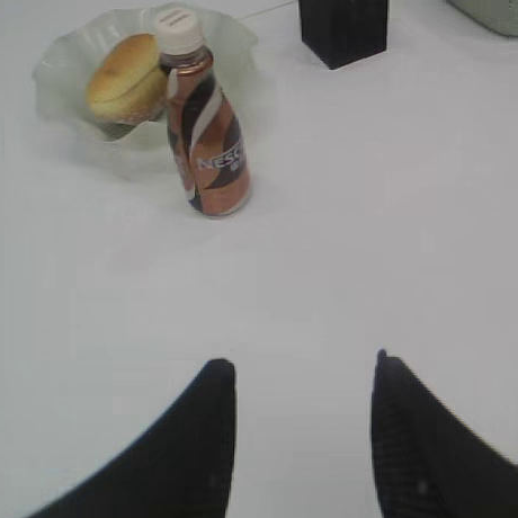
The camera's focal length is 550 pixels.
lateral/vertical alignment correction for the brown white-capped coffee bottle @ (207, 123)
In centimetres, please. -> For the TCP to aim directly at the brown white-capped coffee bottle @ (207, 123), the required in-plane correction is 6.7 centimeters left and 1.5 centimeters up.
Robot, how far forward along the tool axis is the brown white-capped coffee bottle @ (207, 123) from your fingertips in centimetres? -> In the gripper's forward direction, the gap from the tips to the brown white-capped coffee bottle @ (207, 123) measures 31.2 centimeters.
